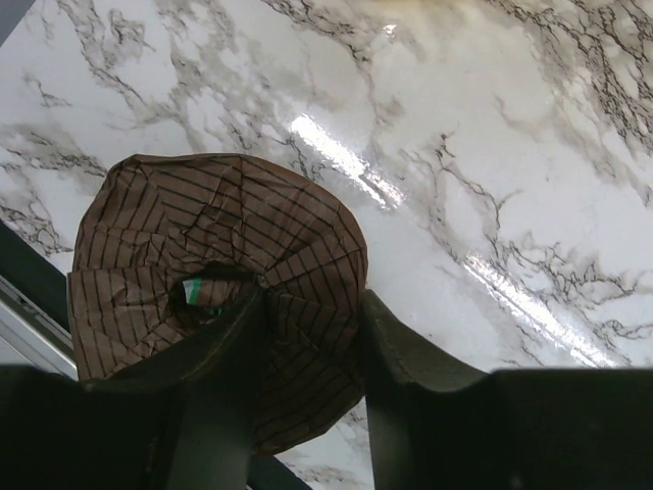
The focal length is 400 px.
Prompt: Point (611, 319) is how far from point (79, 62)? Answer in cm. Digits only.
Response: 36.4

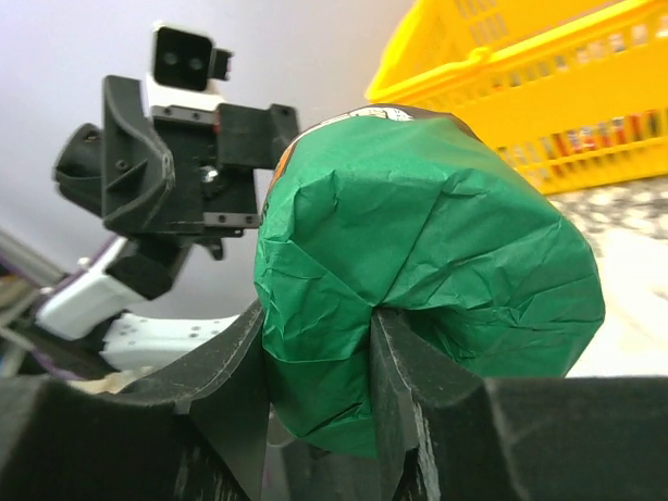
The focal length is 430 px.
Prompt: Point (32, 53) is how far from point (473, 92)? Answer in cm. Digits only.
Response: 56.9

